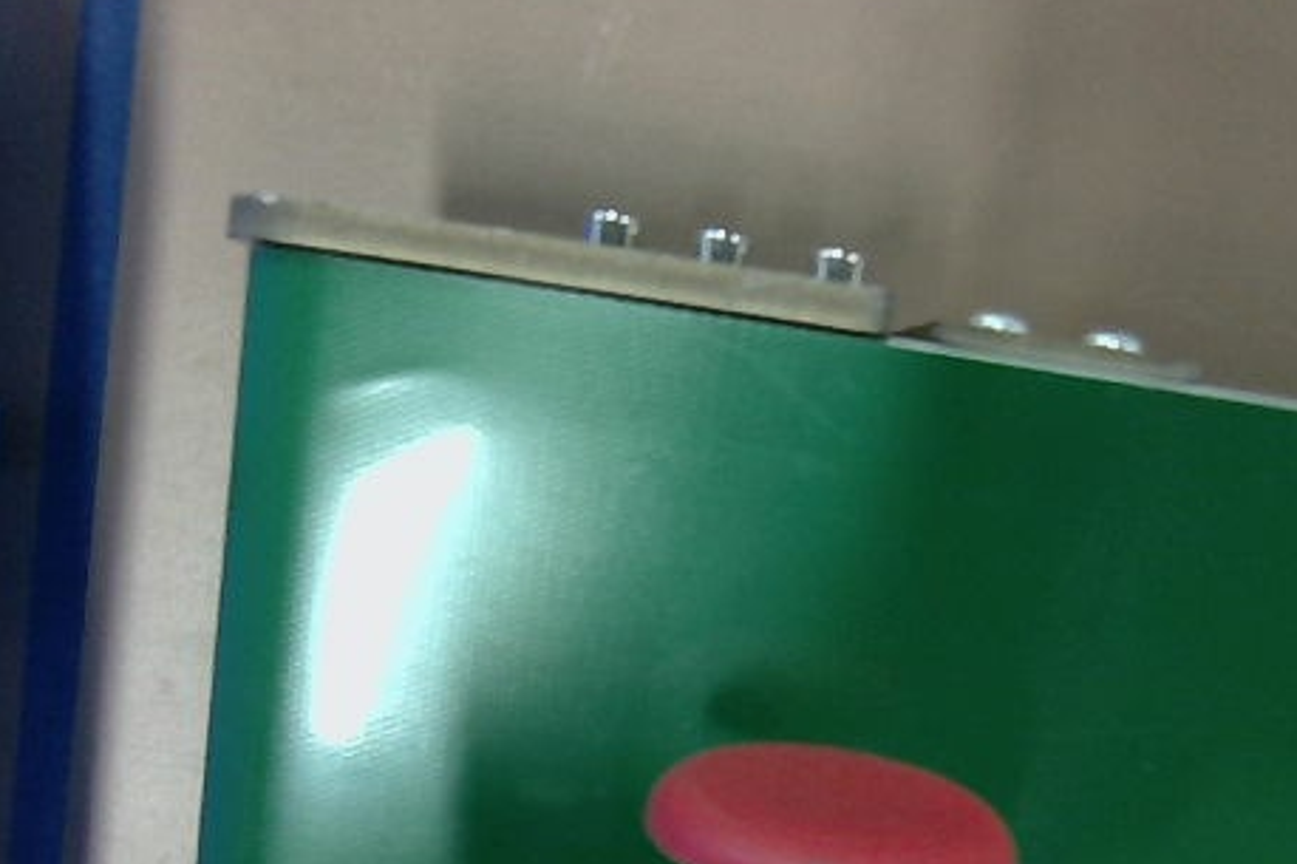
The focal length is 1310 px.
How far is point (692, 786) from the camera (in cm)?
14.8
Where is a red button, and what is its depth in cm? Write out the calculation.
Position in the image: (797, 825)
Opposite edges: (649, 801), (1015, 862)
Apparent size = √((1015 - 649)² + (862 - 801)²) = 371 px
Actual size ≈ 4.1 cm
Distance from the camera = focal length × actual size / apparent size = 1310 × 4.1 / 371 = 14.5 cm
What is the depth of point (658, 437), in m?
0.162
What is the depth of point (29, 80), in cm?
22.1
